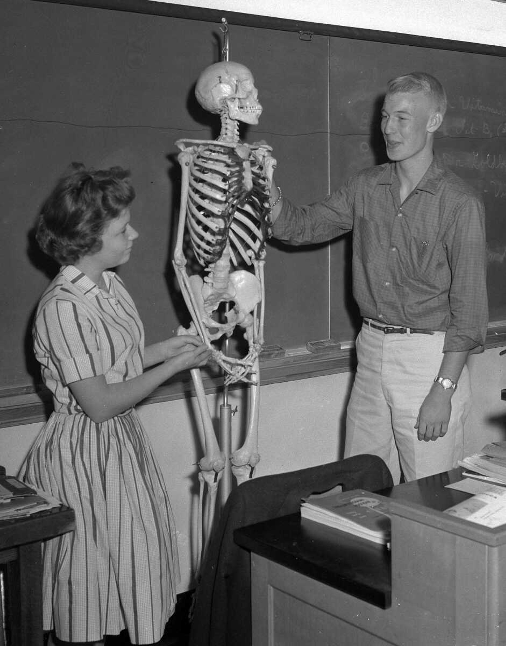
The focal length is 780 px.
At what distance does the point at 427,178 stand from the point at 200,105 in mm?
819

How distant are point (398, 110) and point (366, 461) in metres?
1.21

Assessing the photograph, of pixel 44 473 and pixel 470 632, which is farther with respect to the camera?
pixel 44 473

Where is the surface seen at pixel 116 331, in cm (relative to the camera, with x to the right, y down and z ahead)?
(-38, 2, 215)

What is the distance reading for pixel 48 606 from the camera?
2.17 metres

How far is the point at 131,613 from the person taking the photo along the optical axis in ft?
7.09

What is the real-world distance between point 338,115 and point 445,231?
0.87 metres

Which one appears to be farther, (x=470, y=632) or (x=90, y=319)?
(x=90, y=319)

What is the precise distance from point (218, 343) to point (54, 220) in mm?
1175

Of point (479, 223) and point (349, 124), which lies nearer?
point (479, 223)

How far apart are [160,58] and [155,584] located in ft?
5.75

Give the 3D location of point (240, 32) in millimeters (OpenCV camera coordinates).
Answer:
(-45, -1086, 2922)

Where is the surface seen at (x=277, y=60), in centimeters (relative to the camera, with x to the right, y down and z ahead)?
(10, -102, 304)

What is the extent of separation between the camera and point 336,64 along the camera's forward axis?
3215 millimetres

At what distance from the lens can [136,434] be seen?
227 centimetres

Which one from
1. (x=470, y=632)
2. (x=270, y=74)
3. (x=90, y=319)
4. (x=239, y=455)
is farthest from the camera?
(x=270, y=74)

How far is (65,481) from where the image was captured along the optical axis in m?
2.13

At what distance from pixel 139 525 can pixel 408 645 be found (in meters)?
0.90

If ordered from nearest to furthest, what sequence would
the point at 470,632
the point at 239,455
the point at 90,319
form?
the point at 470,632 → the point at 90,319 → the point at 239,455

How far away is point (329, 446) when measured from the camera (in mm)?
3492

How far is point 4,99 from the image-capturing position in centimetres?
246

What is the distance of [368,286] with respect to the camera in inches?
112

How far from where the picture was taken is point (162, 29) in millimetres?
2736
